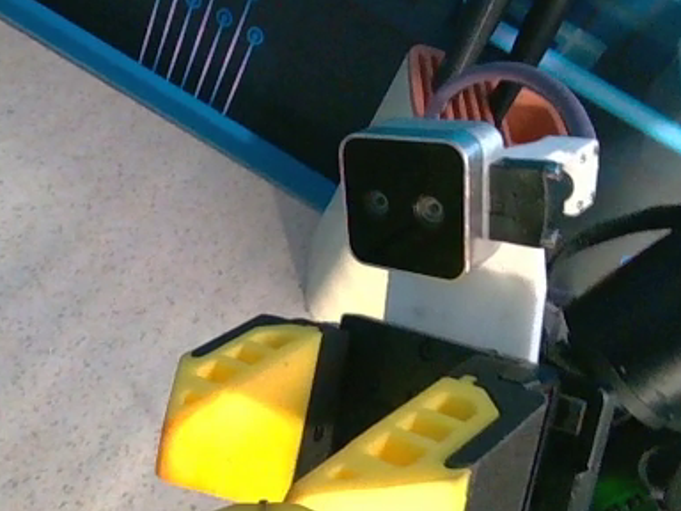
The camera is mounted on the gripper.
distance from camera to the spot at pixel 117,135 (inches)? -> 25.2
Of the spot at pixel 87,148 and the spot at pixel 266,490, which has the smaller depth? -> spot at pixel 266,490
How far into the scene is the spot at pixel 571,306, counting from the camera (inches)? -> 10.8
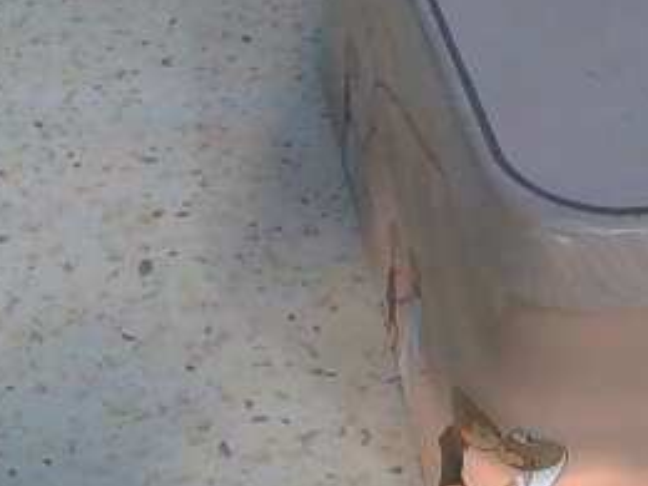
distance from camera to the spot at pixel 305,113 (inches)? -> 11.4
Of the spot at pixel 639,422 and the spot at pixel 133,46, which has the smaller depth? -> spot at pixel 639,422
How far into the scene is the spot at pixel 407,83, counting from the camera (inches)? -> 6.9
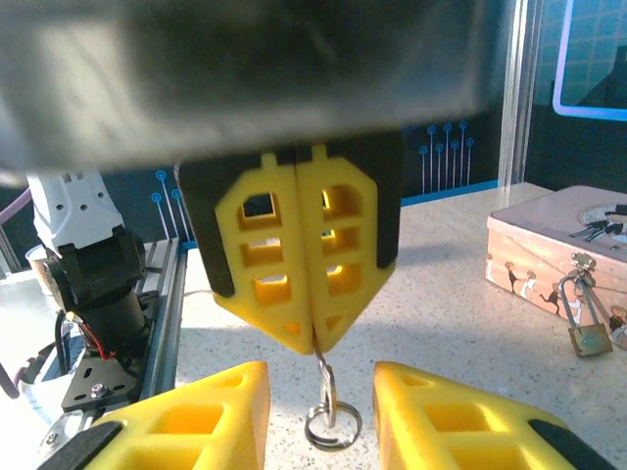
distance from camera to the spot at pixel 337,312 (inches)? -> 4.3
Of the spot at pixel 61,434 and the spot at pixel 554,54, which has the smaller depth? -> spot at pixel 61,434
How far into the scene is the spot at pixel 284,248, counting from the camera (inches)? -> 3.8
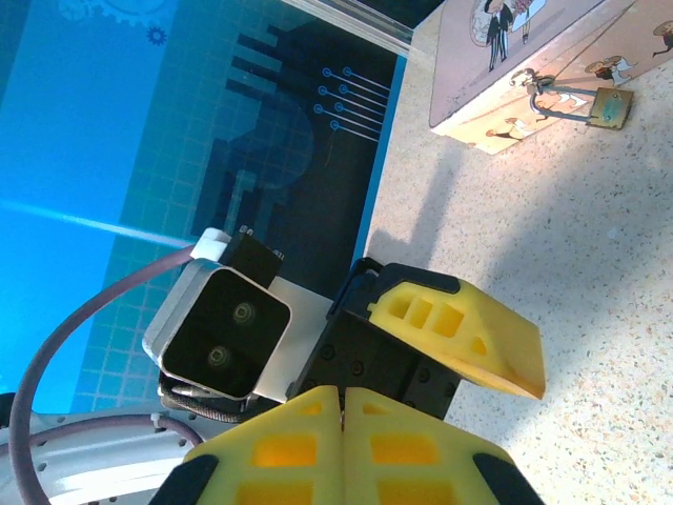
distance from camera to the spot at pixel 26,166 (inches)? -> 24.6
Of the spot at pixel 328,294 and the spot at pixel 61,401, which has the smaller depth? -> spot at pixel 61,401
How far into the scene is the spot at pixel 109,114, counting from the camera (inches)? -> 26.2
